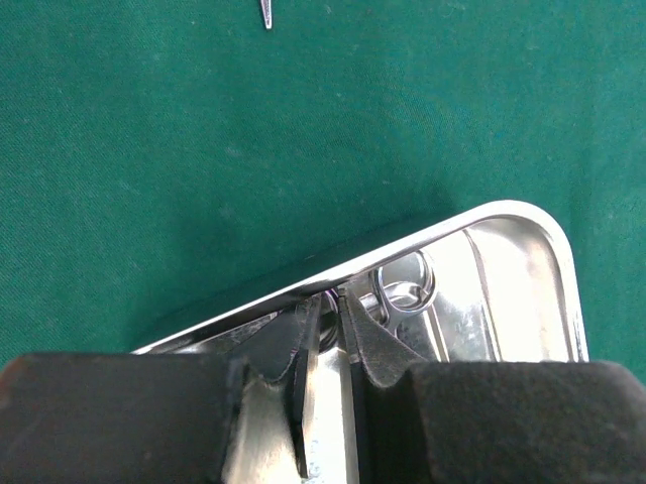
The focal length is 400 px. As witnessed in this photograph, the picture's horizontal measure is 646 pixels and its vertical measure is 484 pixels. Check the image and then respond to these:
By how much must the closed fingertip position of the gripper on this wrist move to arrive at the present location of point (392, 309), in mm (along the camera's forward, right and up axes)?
(11, 26, -7)

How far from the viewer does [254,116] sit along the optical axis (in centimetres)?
13.3

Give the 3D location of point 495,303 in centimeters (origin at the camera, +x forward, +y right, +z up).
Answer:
(17.6, 7.4, -2.6)

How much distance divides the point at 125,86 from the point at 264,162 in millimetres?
48

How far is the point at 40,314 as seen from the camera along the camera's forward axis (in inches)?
4.90

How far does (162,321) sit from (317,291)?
2.21 inches

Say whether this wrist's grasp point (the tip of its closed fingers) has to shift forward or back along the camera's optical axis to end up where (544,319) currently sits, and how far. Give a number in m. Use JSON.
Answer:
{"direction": "forward", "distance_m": 0.028}

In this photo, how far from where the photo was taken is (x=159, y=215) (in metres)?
0.13

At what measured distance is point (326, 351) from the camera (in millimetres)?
149

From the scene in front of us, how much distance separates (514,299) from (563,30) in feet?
0.38

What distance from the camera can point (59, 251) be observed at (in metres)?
0.12

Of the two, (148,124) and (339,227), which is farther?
(339,227)

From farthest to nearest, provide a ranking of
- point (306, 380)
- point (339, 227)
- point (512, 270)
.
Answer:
point (512, 270)
point (339, 227)
point (306, 380)

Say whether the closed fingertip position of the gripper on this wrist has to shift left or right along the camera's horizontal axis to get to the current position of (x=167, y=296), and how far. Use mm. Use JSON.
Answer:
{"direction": "left", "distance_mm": 55}

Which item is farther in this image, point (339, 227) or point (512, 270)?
point (512, 270)

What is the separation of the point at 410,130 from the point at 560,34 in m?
0.08

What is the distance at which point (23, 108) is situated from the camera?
114 mm

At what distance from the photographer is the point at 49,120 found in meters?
0.12

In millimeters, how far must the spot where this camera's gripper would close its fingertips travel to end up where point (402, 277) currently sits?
32

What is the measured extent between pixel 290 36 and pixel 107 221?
8.6 cm

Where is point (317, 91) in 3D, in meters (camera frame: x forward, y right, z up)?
(0.138, -0.004, 0.054)

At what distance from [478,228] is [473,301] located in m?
0.03

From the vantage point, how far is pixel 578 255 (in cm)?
18.6

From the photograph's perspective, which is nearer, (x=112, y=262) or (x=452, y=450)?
(x=452, y=450)

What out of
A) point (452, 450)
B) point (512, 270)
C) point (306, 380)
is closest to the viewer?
point (452, 450)

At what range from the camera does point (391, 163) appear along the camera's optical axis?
151mm

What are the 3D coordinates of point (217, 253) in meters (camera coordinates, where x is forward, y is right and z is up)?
(0.138, -0.039, -0.003)
